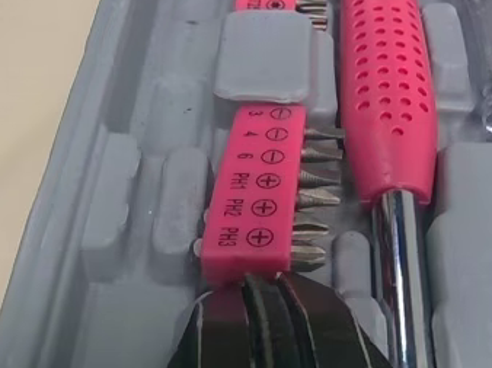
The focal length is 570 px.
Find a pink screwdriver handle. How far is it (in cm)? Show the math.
Position in the image: (386, 69)
Endpoints: (340, 56), (427, 53)
Size in pixels = √((427 - 340)² + (56 - 53)²) = 87 px
Real size ≈ 2.1 cm
Distance from the camera = focal length × real size / size in pixels = 570 × 2.1 / 87 = 13.8 cm
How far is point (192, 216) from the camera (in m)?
0.116
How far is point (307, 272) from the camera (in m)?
0.113
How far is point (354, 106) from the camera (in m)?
0.129
